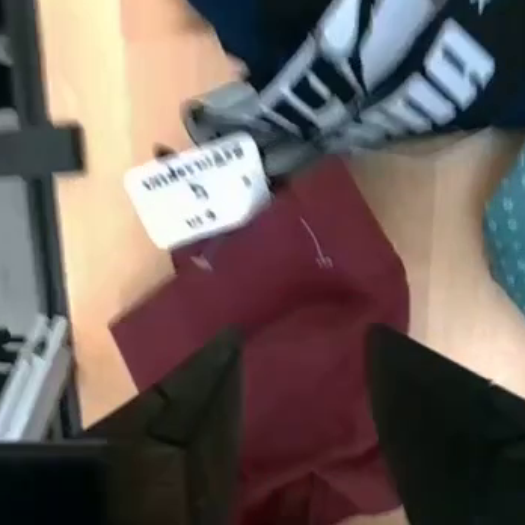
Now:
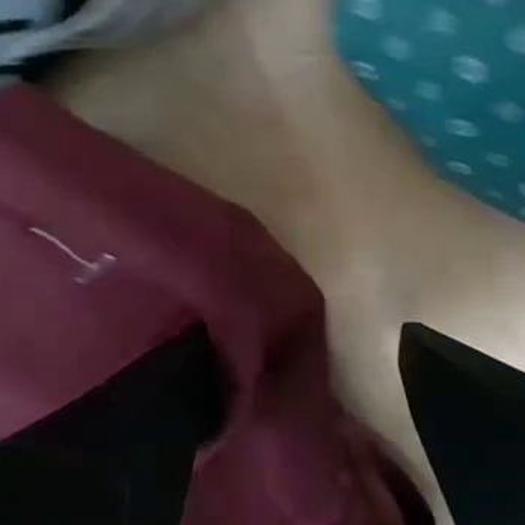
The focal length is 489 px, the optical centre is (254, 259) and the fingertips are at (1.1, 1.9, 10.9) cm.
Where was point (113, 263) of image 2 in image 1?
[332, 264]
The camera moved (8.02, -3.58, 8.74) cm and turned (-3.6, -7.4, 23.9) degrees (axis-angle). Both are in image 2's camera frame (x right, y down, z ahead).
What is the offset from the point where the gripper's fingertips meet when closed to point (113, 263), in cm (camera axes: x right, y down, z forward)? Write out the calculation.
Same point in image 1: (332, 264)
Lens distortion: small
Without the rotation = (332, 264) rotated by (3.6, 7.4, -23.9) degrees = (386, 187)
Shift in x = 386 − 113 = 273 px
Pixels from centre = 386 − 254 = 132 px
Depth = (focal length × move right − pixels from centre × move ahead) ÷ shift = (489 × 8.02 − 132 × 8.74) ÷ 273 = (3921.78 − 1153.68) ÷ 273 = 2768.1 ÷ 273 = 10.1 cm
Right of the camera = (x − centre x) × depth ÷ focal length = (113 − 254) × 10.1 ÷ 489 = -2.9 cm
Down from the camera = (y − centre y) × depth ÷ focal length = (263 − 259) × 10.1 ÷ 489 = 0.1 cm
From the fingertips = (right, down, depth) − fingertips = (-2.9, 0.1, 10.1) − (1.1, 1.9, 10.9) = (-4.0, -1.8, -0.8) cm
Would closing now pinch that exact spot? no
